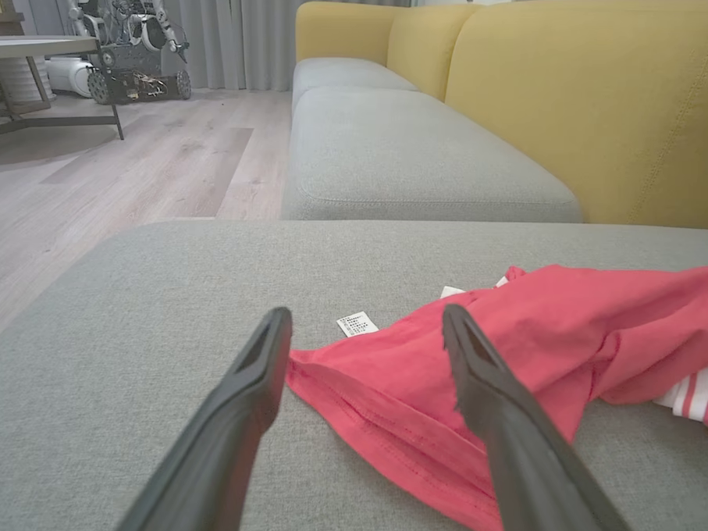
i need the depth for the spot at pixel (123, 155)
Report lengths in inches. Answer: 71.2in
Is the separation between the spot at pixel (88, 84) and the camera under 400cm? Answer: yes
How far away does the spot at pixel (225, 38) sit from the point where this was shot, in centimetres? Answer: 328.1cm
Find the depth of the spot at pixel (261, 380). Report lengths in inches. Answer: 3.2in
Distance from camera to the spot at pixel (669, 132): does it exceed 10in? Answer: yes
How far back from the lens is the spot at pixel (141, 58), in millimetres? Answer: 2813mm
